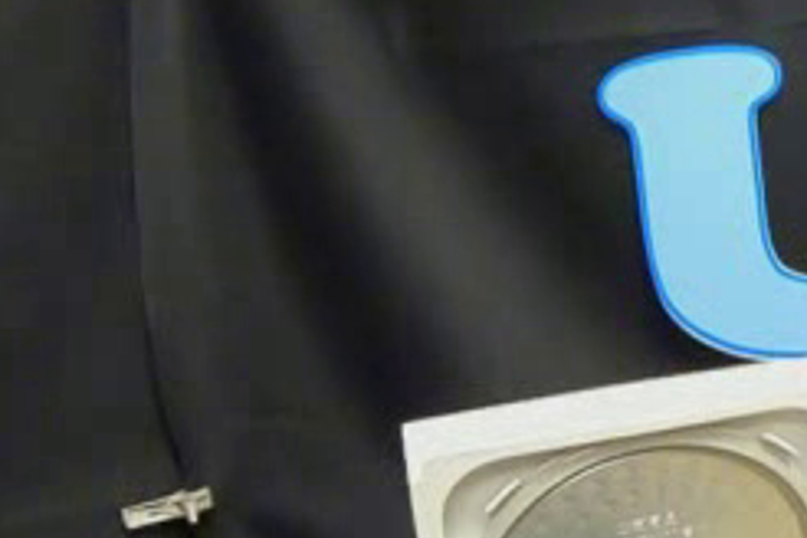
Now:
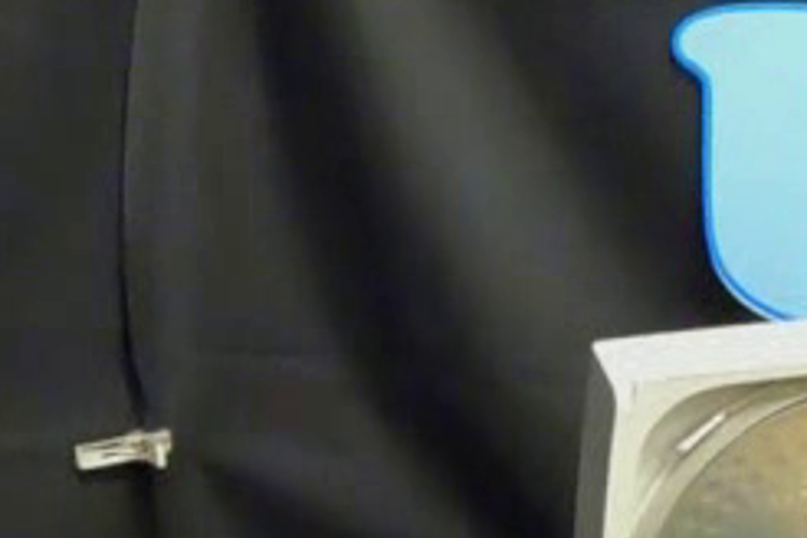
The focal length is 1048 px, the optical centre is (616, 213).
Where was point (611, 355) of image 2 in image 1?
[416, 435]
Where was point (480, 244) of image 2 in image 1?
[454, 302]
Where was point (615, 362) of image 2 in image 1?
[416, 441]
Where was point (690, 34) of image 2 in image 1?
[614, 88]
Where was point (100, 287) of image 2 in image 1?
[131, 371]
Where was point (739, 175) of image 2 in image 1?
[676, 218]
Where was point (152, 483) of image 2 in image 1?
[195, 536]
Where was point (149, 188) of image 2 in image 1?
[165, 277]
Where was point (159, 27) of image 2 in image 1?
[154, 132]
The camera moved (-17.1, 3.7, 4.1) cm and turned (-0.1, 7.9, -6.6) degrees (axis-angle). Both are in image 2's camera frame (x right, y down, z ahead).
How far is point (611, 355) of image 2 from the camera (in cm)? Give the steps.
Same point in image 1: (416, 435)
Lens distortion: too large to triangulate
Depth by eye ~ 42.1 cm
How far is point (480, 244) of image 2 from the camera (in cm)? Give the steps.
Same point in image 1: (454, 302)
Lens distortion: too large to triangulate
Depth by eye ~ 87.3 cm
